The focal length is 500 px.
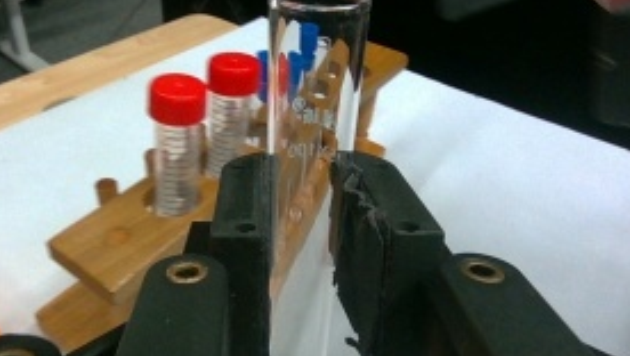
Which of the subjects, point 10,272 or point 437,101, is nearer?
point 10,272

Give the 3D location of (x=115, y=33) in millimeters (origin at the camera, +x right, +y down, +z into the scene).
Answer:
(-792, -575, 1884)

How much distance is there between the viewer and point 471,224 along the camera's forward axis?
13.18 inches

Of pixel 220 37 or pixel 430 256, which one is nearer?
pixel 430 256

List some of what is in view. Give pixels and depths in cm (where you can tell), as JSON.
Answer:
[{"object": "uncapped glass test tube", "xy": [311, 165]}, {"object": "wooden rack", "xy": [151, 247], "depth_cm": 17.0}]

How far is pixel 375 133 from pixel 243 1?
1.132 m

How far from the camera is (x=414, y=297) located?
0.231ft

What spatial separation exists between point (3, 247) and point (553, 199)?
360 millimetres

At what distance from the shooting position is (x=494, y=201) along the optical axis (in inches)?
14.02

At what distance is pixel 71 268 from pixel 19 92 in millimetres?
336

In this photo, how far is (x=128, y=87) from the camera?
412 mm

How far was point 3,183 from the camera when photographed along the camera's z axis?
0.302m

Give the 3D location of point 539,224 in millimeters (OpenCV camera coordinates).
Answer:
(146, 31, 344)

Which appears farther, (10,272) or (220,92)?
(10,272)

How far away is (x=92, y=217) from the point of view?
17.6cm

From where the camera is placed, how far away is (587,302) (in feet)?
0.975

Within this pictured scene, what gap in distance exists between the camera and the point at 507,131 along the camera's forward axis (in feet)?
1.419

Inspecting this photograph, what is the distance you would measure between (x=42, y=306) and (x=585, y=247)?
0.324m
